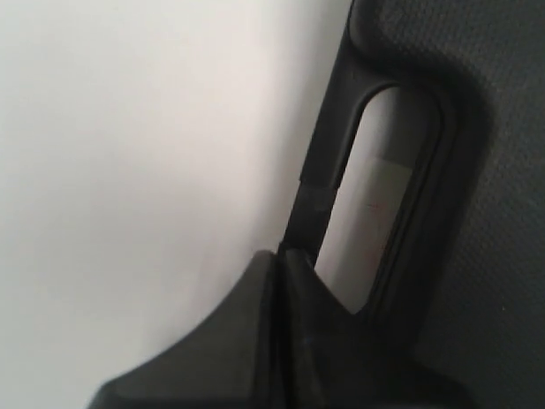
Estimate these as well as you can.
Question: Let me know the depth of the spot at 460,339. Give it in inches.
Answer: 5.1 inches from the camera.

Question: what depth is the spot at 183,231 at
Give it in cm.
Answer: Roughly 19.0 centimeters from the viewpoint.

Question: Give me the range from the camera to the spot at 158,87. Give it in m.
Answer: 0.178 meters from the camera.

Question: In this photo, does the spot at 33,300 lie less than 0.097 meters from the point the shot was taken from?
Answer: no

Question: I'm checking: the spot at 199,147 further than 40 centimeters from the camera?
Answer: no

